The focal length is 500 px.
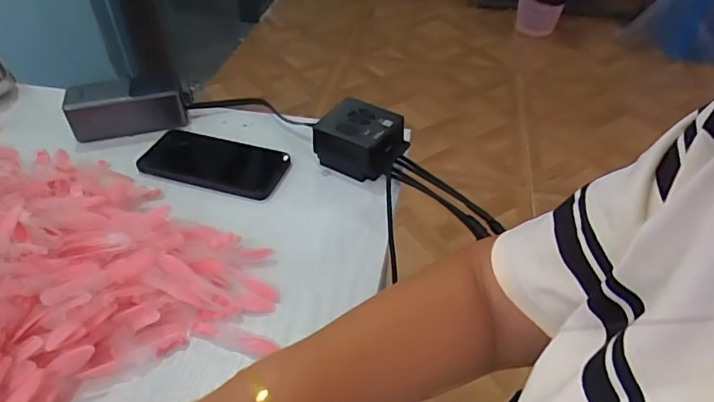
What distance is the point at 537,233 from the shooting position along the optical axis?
34.6cm

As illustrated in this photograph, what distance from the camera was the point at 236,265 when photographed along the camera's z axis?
0.446m

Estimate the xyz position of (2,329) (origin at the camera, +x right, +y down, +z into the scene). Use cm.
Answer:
(-25.1, 9.1, 35.5)

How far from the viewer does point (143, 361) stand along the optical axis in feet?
1.260

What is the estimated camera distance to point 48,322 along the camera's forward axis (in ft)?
1.212

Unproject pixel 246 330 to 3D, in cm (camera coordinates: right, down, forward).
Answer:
(-8.9, 10.5, 40.7)

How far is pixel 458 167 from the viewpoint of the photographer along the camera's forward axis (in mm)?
1914

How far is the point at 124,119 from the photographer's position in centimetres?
59.4

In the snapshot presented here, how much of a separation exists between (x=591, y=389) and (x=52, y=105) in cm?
71.7

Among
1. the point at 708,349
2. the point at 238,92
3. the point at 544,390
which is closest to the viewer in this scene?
the point at 708,349

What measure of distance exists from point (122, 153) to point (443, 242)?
109.5cm

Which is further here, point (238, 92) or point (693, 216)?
point (238, 92)

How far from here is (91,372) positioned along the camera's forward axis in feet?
1.210

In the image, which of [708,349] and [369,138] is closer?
[708,349]

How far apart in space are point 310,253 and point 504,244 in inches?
7.40

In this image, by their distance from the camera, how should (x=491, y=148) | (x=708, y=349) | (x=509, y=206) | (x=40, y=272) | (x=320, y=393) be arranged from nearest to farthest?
(x=708, y=349) < (x=320, y=393) < (x=40, y=272) < (x=509, y=206) < (x=491, y=148)

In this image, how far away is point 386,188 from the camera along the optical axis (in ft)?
1.741

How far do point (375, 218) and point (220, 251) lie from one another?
152 mm

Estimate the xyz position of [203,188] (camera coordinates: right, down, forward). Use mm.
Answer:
(-164, -13, 536)

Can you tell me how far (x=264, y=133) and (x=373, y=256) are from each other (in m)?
0.237

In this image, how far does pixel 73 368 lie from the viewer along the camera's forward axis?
1.180ft

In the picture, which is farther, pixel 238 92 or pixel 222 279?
pixel 238 92

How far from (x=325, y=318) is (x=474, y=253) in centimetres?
13.7
